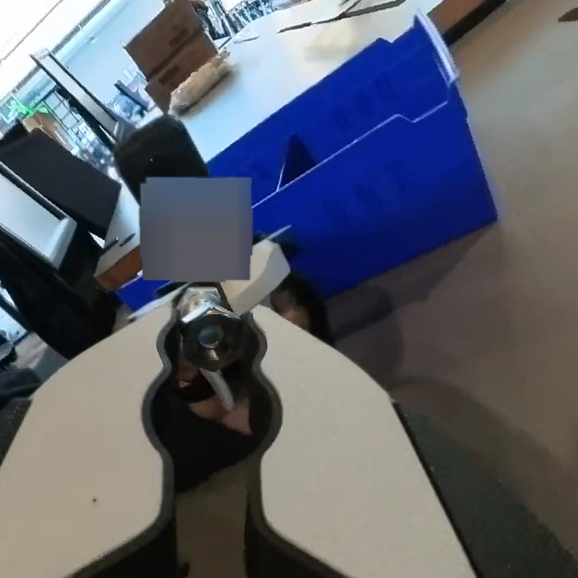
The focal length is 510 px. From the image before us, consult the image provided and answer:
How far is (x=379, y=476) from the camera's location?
7.7 centimetres

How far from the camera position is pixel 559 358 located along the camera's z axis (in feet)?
0.87

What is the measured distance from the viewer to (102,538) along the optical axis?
0.06 m

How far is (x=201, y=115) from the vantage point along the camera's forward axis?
131.9 centimetres

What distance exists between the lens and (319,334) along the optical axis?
0.837 feet

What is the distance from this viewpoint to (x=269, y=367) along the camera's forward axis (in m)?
0.10

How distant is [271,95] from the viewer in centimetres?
96.3

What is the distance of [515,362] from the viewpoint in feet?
0.91
